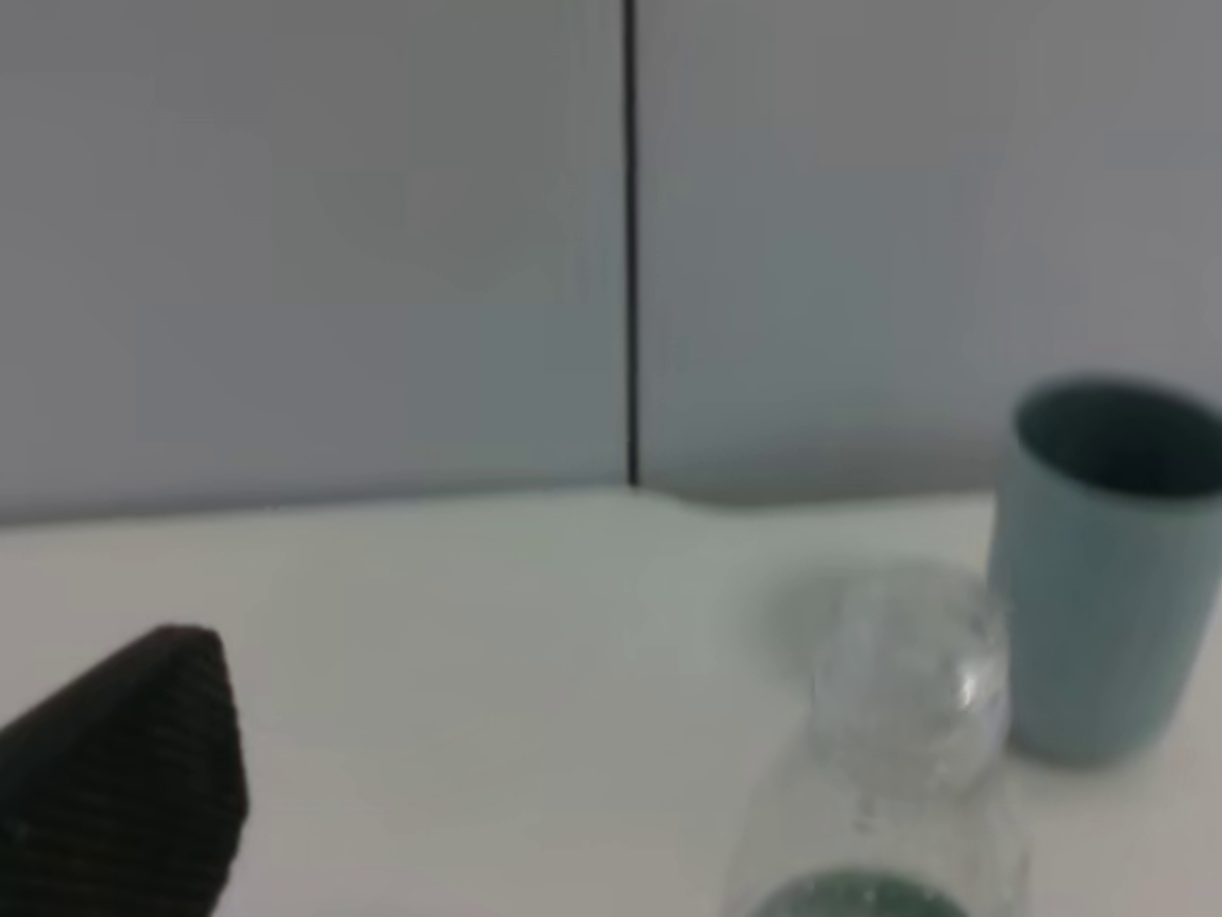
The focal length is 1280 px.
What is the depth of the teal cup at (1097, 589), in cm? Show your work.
True size ≈ 12.7 cm
Edge pixels: (1055, 761), (1149, 384)
Size in the image = √((1149 - 1055)² + (761 - 384)²) = 389 px
Depth = focal length · true size / size in the image = 1280 · 12.7 / 389 = 41.8 cm
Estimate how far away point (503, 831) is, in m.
0.36
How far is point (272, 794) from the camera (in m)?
0.37
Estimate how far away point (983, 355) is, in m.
0.57
